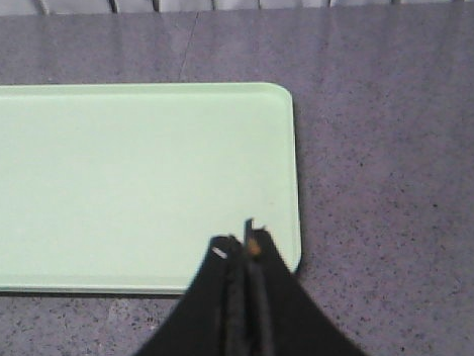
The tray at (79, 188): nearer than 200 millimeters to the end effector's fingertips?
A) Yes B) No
B)

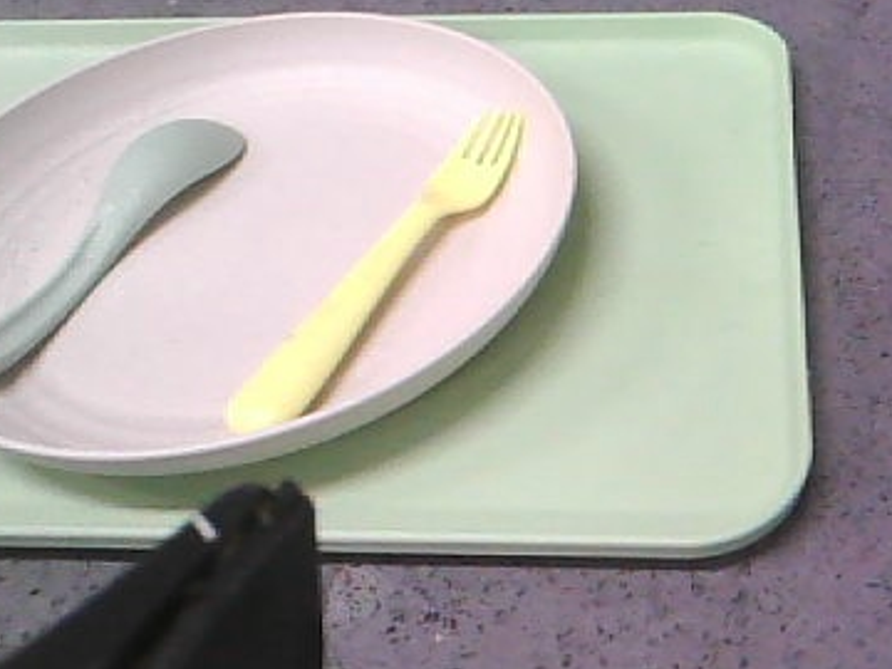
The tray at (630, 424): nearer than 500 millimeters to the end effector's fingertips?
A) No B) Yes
B)

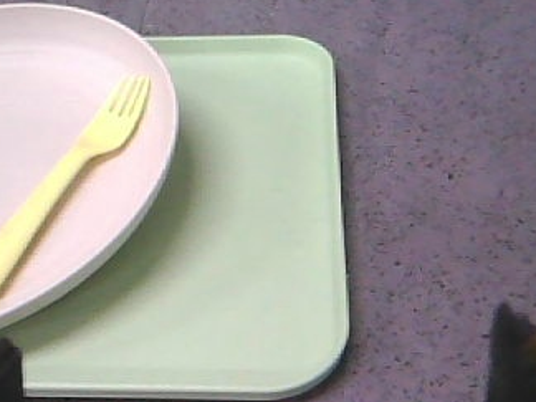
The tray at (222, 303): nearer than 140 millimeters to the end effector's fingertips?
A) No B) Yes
A)

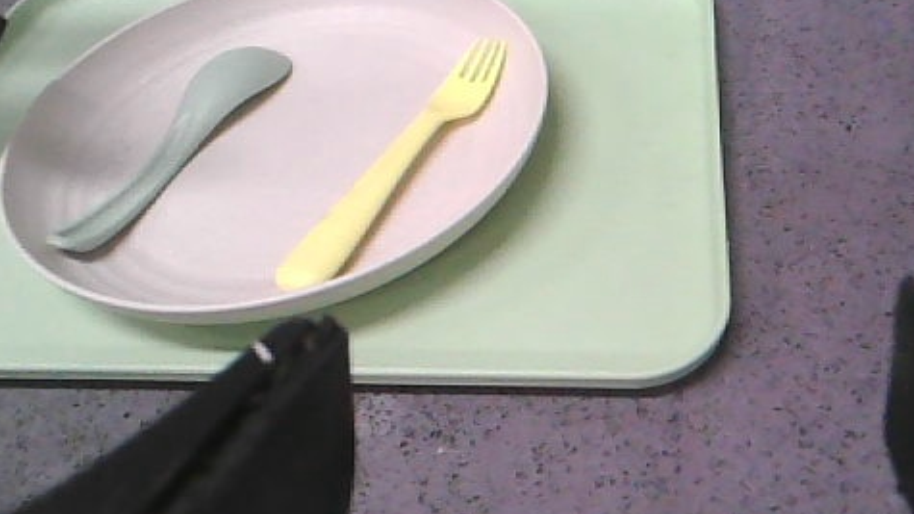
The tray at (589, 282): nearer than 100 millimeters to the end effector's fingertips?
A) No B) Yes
A)

